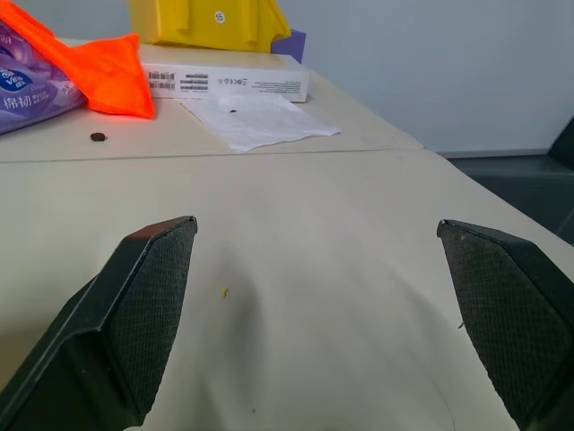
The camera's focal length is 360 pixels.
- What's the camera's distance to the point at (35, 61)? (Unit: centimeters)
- 28.1 centimeters.
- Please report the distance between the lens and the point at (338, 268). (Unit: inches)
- 7.6 inches.
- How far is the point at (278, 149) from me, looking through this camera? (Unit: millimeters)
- 334 millimeters.
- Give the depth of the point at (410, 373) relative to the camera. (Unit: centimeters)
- 14.3 centimeters.
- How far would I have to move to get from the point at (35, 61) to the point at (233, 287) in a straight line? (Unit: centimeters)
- 26.2 centimeters.
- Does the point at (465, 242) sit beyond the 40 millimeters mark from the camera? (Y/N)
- Y.
